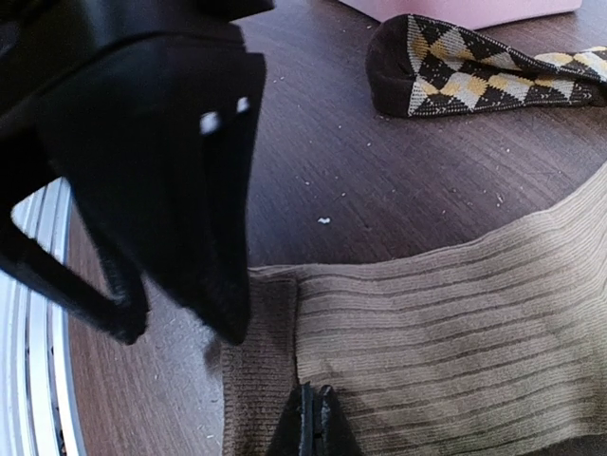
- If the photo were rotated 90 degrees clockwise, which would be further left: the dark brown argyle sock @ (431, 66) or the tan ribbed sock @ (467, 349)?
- the tan ribbed sock
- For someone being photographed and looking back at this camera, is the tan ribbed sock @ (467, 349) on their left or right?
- left
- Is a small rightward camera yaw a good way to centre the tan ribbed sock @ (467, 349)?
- yes
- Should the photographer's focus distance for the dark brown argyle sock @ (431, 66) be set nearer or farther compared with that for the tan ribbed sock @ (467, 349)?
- farther
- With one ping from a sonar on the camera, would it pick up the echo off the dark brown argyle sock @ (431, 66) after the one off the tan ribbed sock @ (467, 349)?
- yes
